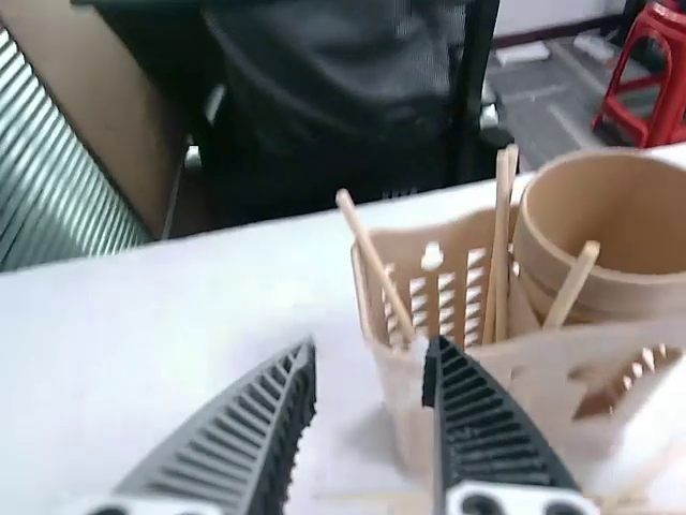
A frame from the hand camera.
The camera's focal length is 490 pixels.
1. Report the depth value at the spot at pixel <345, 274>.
Roughly 403 millimeters
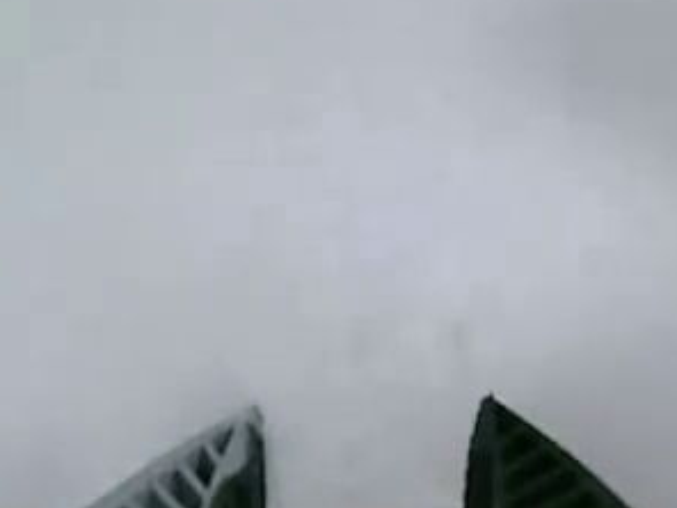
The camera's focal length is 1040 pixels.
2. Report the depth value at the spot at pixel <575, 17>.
Roughly 309 millimeters
